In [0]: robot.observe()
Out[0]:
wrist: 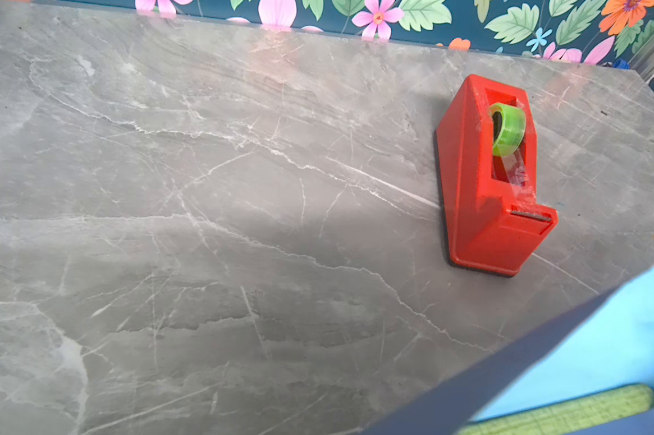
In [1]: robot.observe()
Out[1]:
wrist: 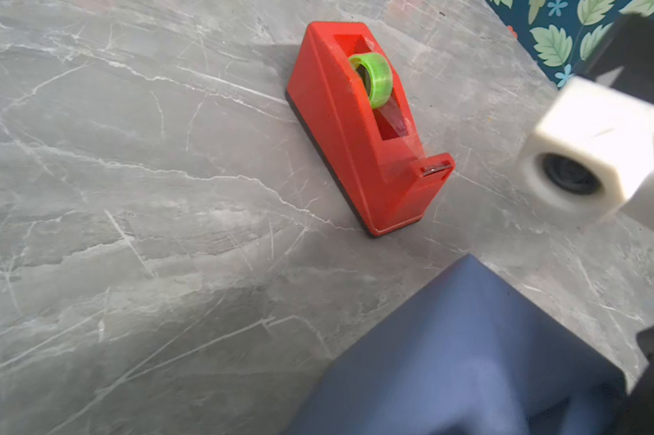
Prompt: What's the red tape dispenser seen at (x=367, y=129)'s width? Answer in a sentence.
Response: The width across the red tape dispenser seen at (x=367, y=129) works out to 8.1 cm.

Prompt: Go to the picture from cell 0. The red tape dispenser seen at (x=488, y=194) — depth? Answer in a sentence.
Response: The range from the camera to the red tape dispenser seen at (x=488, y=194) is 28.7 cm.

